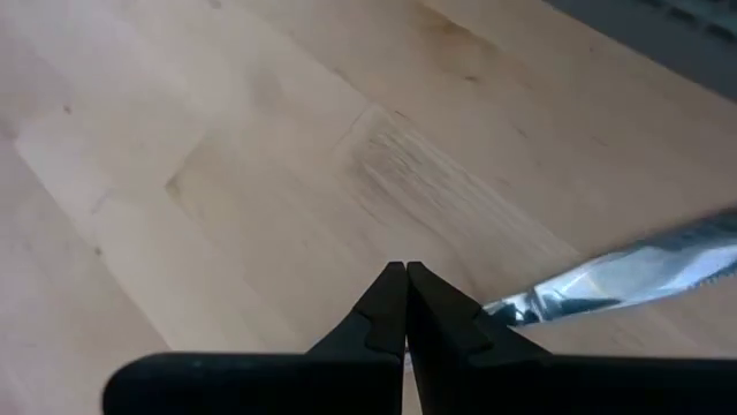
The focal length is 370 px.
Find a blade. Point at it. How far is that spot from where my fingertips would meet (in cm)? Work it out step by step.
Where the fingertips would meet: at (405, 272), depth ≈ 10.9 cm
Blade: at (674, 261), depth ≈ 12.6 cm
Ahead = object depth - fingertip depth = 12.6 - 10.9 = 1.7 cm
Right of the fingertips ≈ 9.3 cm
Down from the fingertips ≈ -0.1 cm
Straight-line distance = √(ahead² + right² + down²) = √(1.7² + 9.3² + (-0.1)²) = 9.5 cm
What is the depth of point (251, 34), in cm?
18.6
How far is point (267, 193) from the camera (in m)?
0.168
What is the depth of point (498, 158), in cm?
14.6
